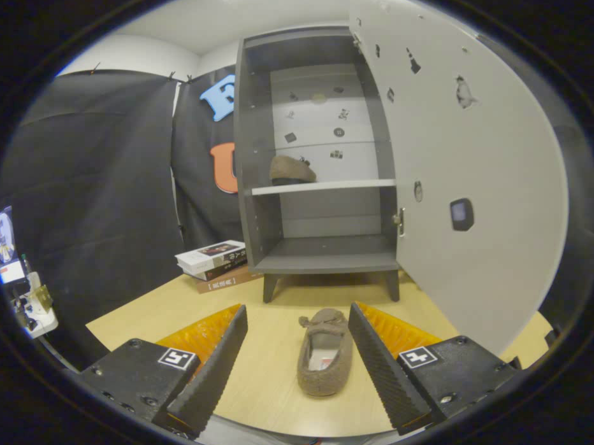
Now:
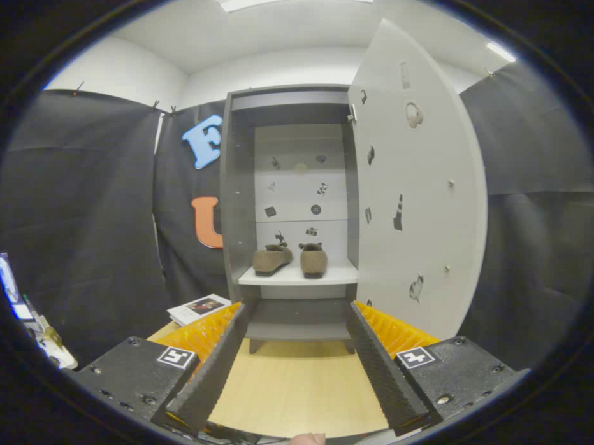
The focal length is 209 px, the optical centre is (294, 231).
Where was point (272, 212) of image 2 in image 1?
[292, 137]
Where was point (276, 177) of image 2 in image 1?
[294, 107]
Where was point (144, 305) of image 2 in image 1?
[156, 259]
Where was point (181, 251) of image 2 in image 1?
[200, 201]
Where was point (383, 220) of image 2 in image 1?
[403, 84]
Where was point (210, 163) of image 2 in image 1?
[228, 115]
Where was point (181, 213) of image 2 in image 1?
[199, 162]
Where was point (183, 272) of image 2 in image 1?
[200, 223]
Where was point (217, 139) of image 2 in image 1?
[233, 91]
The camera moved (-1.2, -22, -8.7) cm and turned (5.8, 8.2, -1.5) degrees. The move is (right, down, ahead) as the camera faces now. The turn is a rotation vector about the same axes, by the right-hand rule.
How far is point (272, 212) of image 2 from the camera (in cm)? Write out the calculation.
Match in image 1: (292, 137)
Lens distortion: too large to triangulate
Depth by eye ≈ 78.4 cm
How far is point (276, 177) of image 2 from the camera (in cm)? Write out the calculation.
Match in image 1: (294, 107)
Lens distortion: too large to triangulate
Depth by eye ≈ 77.2 cm
